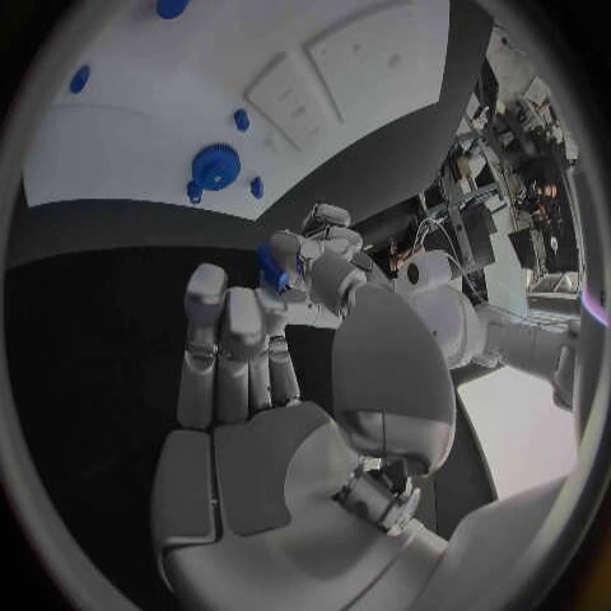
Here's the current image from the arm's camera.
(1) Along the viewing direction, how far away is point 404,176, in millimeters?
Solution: Close to 362 millimeters.
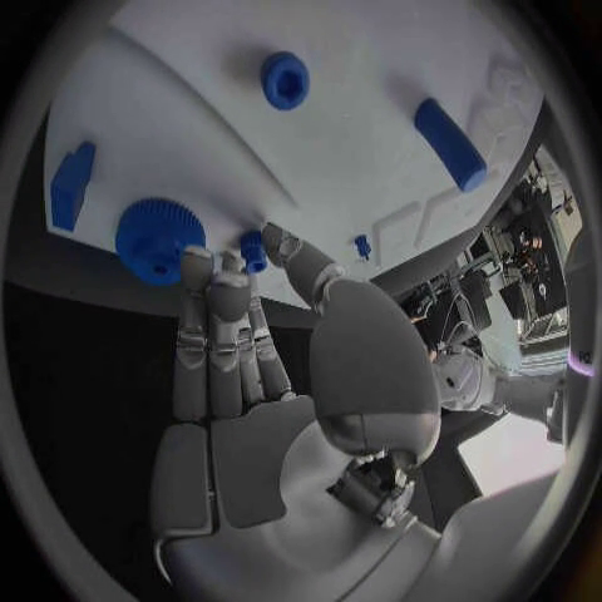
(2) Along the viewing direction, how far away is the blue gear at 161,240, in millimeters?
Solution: Close to 73 millimeters.
